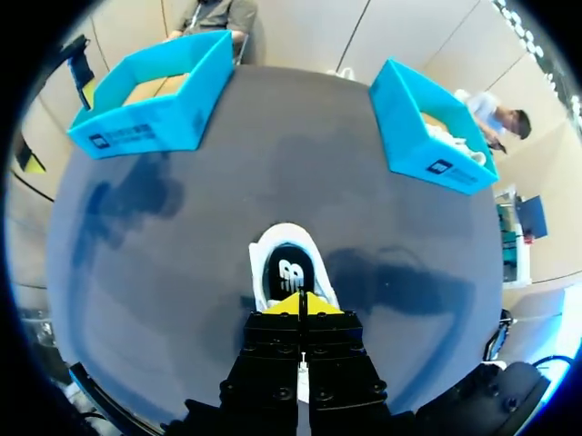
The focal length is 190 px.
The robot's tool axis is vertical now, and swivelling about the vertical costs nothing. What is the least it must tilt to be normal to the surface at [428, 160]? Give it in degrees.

90 deg

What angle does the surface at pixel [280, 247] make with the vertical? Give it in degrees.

32 deg

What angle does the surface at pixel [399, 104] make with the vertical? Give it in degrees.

3 deg

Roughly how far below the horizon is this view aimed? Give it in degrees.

73 deg

